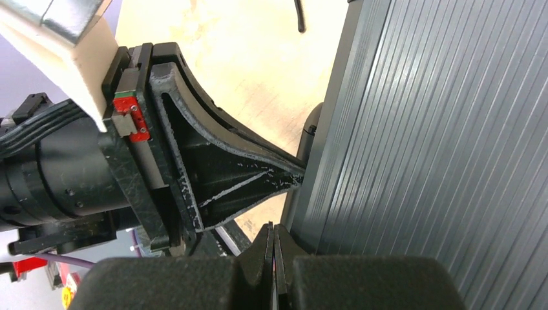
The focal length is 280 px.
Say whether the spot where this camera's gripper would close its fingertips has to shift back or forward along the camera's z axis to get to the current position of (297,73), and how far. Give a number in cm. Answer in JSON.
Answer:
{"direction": "forward", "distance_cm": 10.0}

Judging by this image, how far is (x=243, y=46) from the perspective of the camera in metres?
0.284

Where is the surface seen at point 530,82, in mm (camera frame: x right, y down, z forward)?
(85, -26, 93)

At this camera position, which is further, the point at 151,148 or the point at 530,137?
the point at 151,148

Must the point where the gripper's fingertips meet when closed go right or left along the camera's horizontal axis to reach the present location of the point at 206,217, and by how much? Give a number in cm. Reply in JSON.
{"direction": "left", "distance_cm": 4.2}

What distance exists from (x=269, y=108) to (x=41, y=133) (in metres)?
0.179

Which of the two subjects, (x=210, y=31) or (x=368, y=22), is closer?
(x=368, y=22)

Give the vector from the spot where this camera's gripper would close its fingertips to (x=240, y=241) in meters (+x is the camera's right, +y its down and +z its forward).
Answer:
(-0.041, 0.055, 0.164)

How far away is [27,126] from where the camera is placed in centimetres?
11.9

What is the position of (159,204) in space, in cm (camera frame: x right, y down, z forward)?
(-6.0, 2.3, 14.0)

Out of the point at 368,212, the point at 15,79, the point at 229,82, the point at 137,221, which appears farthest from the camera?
the point at 15,79

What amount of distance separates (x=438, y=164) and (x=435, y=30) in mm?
49

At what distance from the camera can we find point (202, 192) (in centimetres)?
16.2

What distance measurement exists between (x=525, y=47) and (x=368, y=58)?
0.050 m

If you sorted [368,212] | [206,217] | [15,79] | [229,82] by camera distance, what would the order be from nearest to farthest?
[368,212] < [206,217] < [229,82] < [15,79]

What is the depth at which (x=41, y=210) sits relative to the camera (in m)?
0.131

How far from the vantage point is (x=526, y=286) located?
0.095 meters

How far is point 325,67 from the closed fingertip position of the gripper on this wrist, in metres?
0.144

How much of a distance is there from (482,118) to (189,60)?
0.321 meters

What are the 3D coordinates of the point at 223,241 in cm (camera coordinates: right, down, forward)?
(-6.5, 9.7, 32.9)

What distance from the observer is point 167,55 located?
13.4 centimetres

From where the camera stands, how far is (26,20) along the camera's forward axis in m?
0.081

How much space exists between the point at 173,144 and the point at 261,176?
6.5 centimetres

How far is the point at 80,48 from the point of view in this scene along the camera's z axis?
9.5 centimetres

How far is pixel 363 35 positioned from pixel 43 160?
0.149 meters

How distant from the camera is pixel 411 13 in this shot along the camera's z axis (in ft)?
0.340

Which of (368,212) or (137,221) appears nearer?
(368,212)
